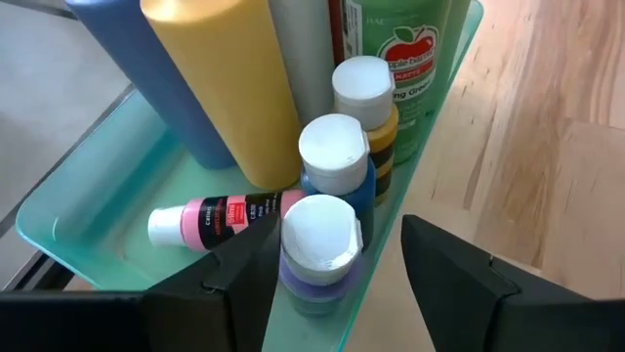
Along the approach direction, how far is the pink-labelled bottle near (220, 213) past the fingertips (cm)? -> Something like 6.8 centimetres.
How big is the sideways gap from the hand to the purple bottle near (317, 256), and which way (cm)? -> Estimate: 0.9 centimetres left.
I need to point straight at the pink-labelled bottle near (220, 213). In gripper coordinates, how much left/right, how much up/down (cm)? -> You'd move 6.5 centimetres left and 2.6 centimetres down.
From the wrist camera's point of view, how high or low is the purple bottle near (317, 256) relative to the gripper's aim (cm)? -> 0.2 centimetres down in the wrist view.
